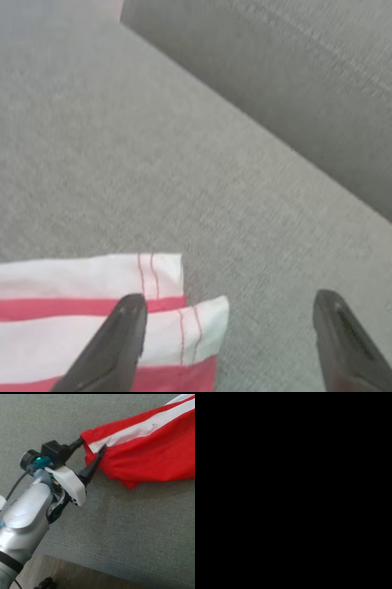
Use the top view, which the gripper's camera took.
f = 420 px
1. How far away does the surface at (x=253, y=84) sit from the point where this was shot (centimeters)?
Depth: 34.7 cm.
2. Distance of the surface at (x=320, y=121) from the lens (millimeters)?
330 mm from the camera.
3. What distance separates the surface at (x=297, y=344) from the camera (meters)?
0.164 m.
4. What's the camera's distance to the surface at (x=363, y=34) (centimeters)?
It's about 31.2 cm away.
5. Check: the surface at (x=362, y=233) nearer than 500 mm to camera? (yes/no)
yes
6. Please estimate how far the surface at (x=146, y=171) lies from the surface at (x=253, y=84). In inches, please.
Around 7.0 in.
